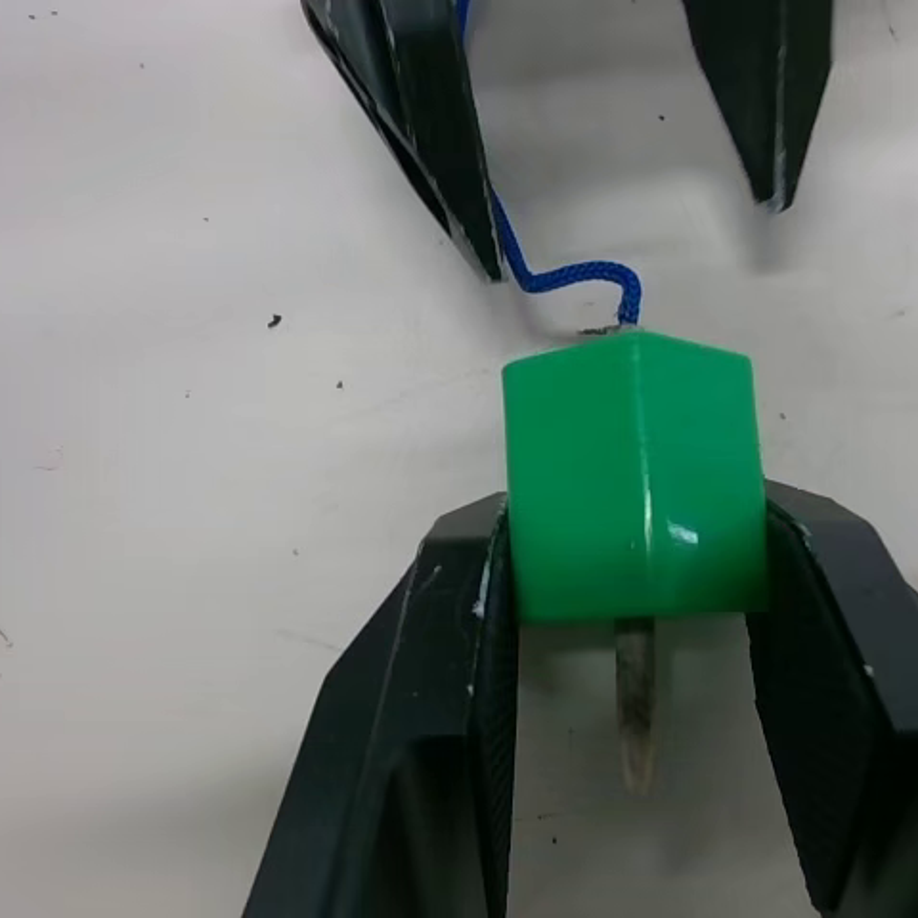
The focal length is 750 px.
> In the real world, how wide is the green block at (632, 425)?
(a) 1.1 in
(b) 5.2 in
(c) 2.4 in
a
